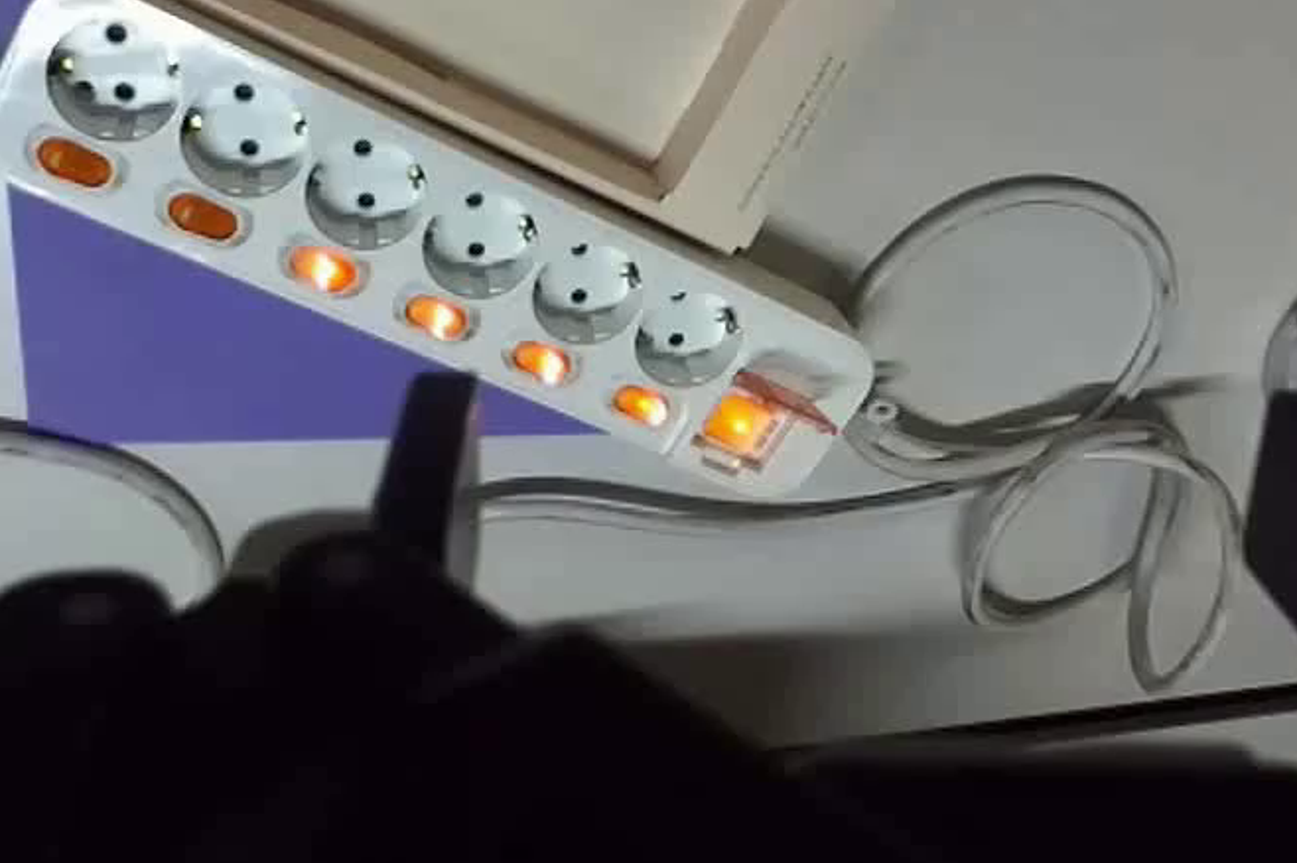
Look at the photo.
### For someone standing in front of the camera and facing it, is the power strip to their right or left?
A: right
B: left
A: right

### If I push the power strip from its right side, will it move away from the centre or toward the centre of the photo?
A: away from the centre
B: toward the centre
A: away from the centre

